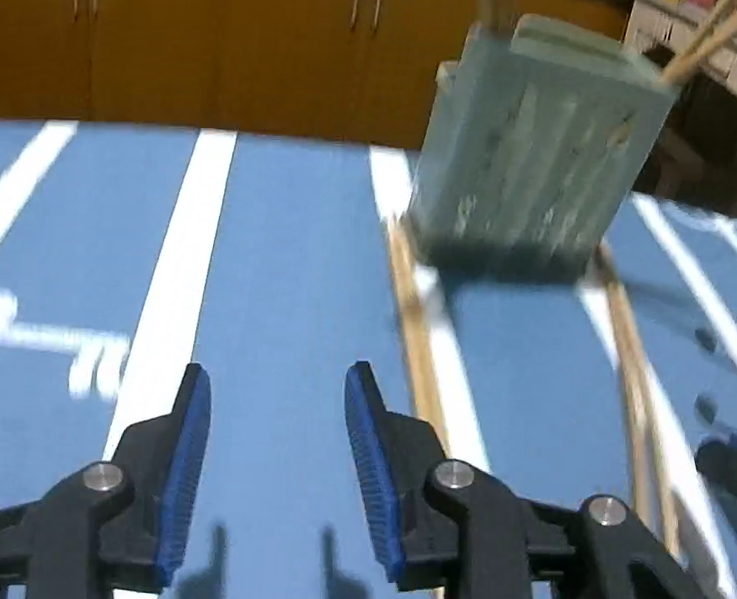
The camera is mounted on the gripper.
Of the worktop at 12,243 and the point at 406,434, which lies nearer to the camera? Of the worktop at 12,243 and the point at 406,434, the shallower in depth is the point at 406,434.
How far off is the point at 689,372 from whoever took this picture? The point at 689,372 appears at a camera distance of 29.0 centimetres.
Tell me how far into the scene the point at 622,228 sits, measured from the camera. Seen from the camera, the point at 622,228 lies at a depth of 40.3 centimetres.
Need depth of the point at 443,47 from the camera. The estimated depth of the point at 443,47 from the camera is 130.9 centimetres.
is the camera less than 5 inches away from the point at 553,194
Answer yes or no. No.
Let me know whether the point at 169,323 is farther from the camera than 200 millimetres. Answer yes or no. Yes.
